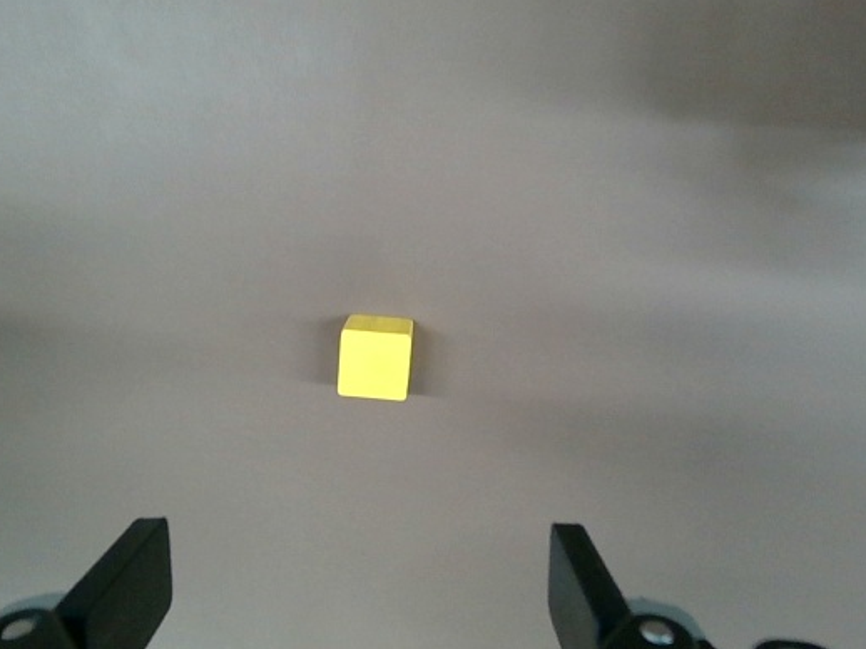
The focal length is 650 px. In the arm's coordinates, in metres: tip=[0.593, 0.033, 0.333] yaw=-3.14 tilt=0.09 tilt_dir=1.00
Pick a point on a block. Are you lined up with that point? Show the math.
Block: at (376, 357)
Going straight down, the gripper lands at: (411, 298)
Offset right in the image ≈ -0.022 m
Offset up in the image ≈ -0.033 m
Image right, in the arm's axes = (cos(yaw), sin(yaw)) = (cos(-3.14), sin(-3.14)) = (-1.000, -0.002)
Image up, in the arm's axes = (-sin(yaw), cos(yaw)) = (0.002, -1.000)
Move = offset right × image right + offset up × image up = -0.022 × (-1.000, -0.002) + (-0.033) × (0.002, -1.000) = (0.022, 0.033) m
Target = tip + move = (0.593, 0.033) + (0.022, 0.033) = (0.615, 0.066) m
Distance to move = √(0.022² + 0.033²) = 0.040 m
Lined up (within 0.02 m)? 0.040 ≥ 0.02, so no
